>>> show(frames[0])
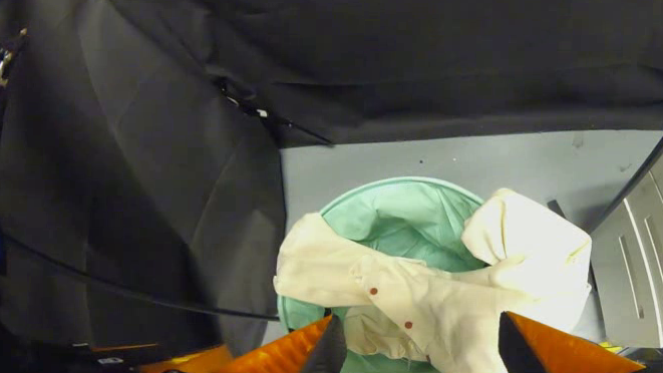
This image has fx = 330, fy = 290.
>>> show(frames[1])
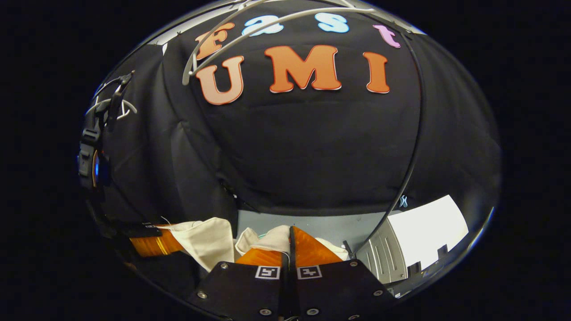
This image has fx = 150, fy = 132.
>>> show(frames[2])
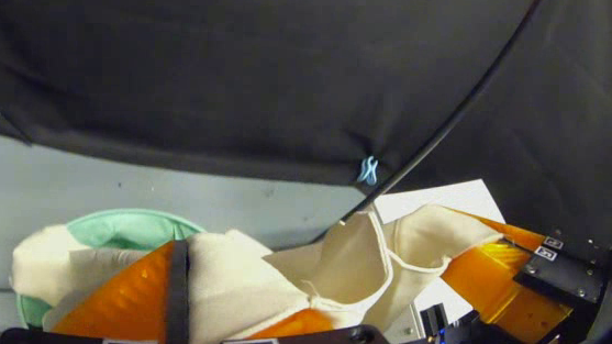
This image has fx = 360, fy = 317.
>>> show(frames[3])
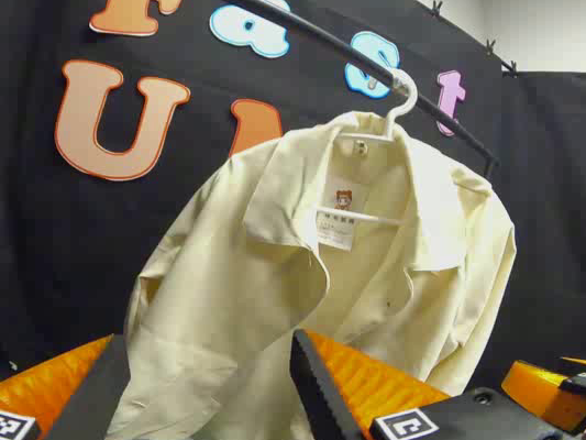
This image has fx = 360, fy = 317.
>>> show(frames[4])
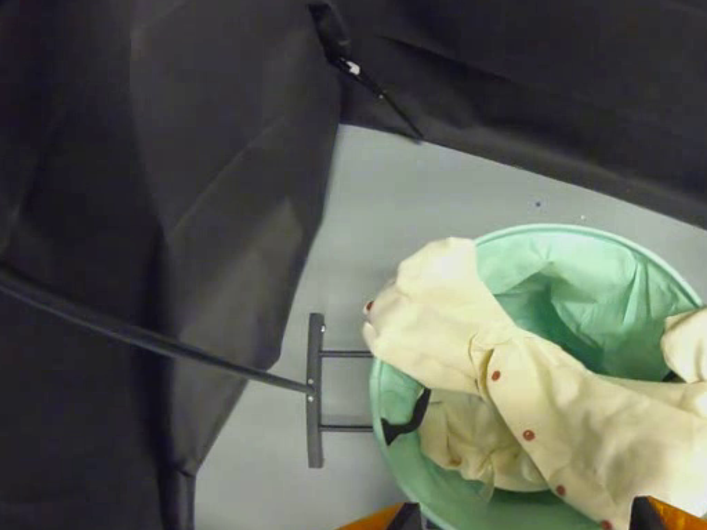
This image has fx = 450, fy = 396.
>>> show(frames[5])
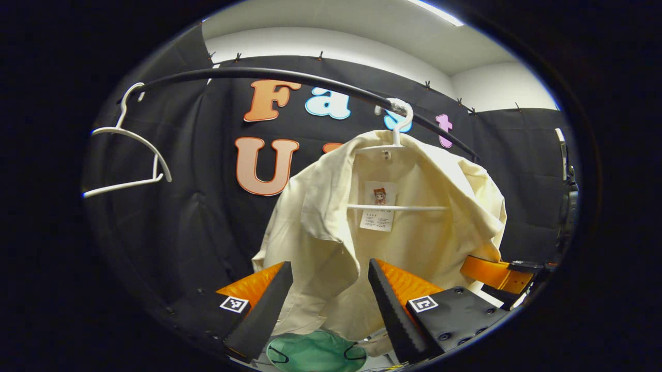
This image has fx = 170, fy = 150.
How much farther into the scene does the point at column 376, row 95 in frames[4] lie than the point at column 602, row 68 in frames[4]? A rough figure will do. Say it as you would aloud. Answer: twenty-seven centimetres
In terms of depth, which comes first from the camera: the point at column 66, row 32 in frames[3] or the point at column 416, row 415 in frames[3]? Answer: the point at column 416, row 415 in frames[3]
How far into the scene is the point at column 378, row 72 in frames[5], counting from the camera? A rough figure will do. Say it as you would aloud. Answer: seventy-three centimetres
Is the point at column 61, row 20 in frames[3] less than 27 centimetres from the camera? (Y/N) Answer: N
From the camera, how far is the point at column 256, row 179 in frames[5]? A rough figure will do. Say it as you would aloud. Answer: seventy-three centimetres
